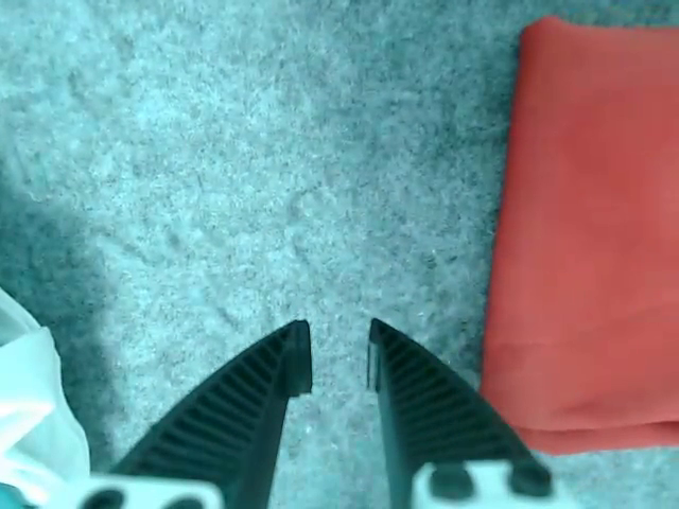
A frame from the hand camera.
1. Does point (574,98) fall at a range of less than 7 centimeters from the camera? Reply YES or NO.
NO
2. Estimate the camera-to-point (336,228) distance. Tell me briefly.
Looks like 17.2 centimeters.
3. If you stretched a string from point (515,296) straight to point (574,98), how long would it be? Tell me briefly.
My estimate is 7.4 centimeters.
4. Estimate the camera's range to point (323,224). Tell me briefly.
I'd say 17.1 centimeters.
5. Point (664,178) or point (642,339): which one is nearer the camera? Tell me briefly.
It looks like point (664,178) is nearer.
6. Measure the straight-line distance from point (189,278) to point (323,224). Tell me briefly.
5.4 centimeters
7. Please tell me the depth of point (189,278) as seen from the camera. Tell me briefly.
Around 17.9 centimeters.
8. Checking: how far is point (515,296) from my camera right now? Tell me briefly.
I'd estimate 18.6 centimeters.
